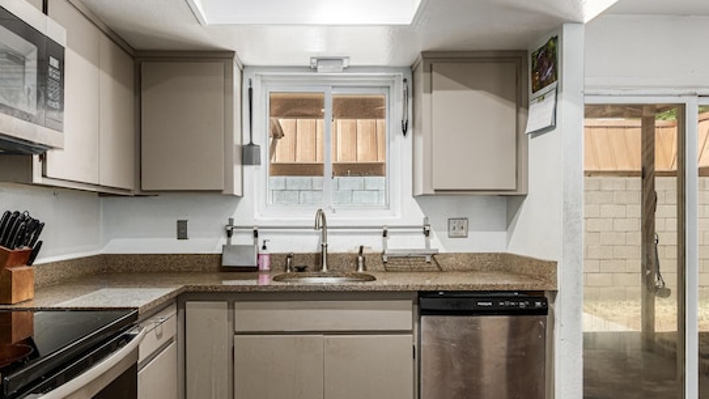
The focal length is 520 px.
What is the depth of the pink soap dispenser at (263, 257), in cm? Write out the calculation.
Edges: (264, 239), (264, 272)
Physical size ≈ 18.4 cm
Apparent size = 272 − 239 = 33 px
Depth = focal length × physical size ÷ apparent size = 520 × 18.4 ÷ 33 = 289.9 cm
